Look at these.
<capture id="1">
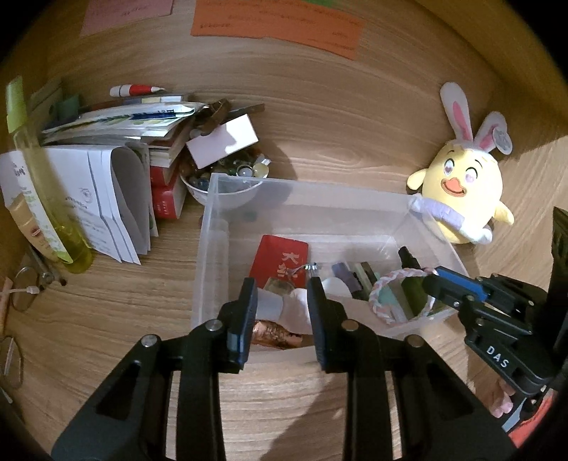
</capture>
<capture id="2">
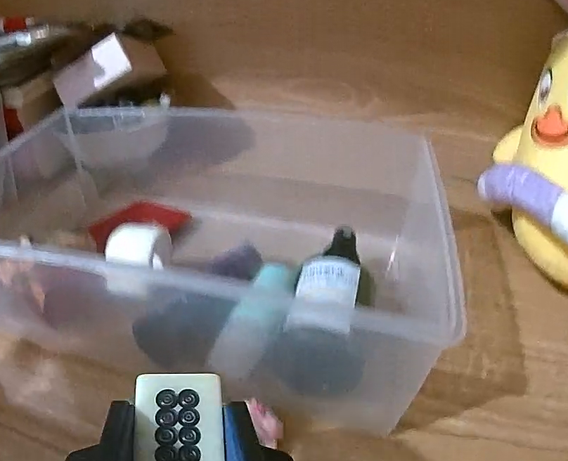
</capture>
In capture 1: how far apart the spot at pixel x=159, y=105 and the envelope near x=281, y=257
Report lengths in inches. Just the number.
8
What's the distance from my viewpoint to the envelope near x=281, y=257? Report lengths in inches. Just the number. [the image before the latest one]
9
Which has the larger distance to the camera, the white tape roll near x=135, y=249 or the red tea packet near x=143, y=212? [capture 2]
red tea packet
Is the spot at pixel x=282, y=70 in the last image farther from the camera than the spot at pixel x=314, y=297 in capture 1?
yes
